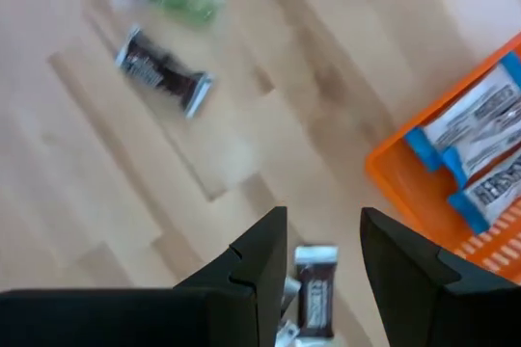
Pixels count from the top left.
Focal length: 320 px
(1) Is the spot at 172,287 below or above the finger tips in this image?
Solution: below
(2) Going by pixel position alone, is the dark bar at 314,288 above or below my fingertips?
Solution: below
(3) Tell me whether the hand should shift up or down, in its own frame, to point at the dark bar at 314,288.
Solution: down
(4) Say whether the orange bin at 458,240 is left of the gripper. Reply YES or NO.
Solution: NO
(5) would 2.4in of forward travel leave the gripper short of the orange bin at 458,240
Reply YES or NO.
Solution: YES
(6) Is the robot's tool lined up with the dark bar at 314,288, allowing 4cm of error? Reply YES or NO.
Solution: NO
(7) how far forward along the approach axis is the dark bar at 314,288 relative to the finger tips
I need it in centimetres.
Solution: ~9.1cm
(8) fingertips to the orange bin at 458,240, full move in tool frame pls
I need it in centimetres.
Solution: right 10.3cm, then down 7.1cm, then forward 10.0cm
